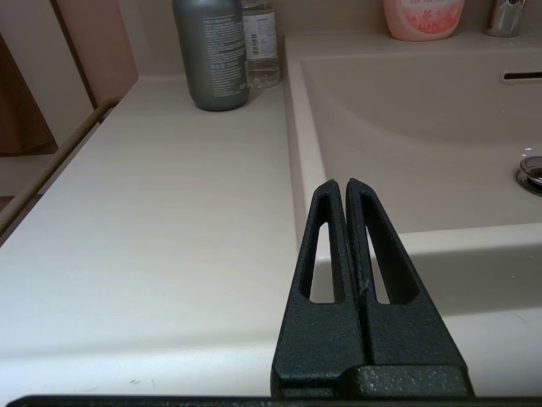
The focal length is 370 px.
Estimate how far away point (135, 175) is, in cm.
35.3
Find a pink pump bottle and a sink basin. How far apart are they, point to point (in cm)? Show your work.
Pink pump bottle: at (423, 20), depth ≈ 48.4 cm
Sink basin: at (415, 120), depth ≈ 49.2 cm
Gap across the image ≈ 13.1 cm
Depth gap = 49.2 - 48.4 = 0.8 cm
Total distance = sqrt(gap across the image^2 + depth gap^2) = sqrt(13.1^2 + 0.8^2) = 13.1 cm
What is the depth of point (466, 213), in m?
0.396
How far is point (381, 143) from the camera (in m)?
0.484
